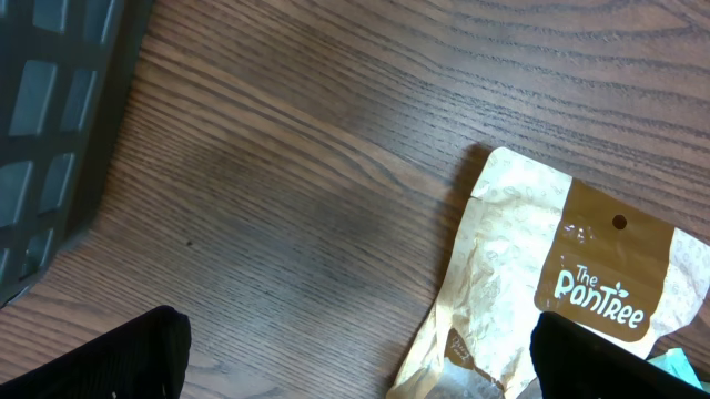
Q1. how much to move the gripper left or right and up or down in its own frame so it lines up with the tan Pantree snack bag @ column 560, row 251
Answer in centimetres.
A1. The alignment correction needed for the tan Pantree snack bag @ column 560, row 251 in gripper coordinates is 9.9 centimetres right and 2.6 centimetres down.

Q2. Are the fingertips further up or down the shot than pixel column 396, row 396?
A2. In the shot, the fingertips appear further up.

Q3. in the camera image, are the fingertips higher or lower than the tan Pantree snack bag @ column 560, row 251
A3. In the camera image, the fingertips appear lower than the tan Pantree snack bag @ column 560, row 251.

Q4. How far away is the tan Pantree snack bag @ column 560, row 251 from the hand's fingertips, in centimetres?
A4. From the end effector fingertips to the tan Pantree snack bag @ column 560, row 251 it is 12.6 centimetres.

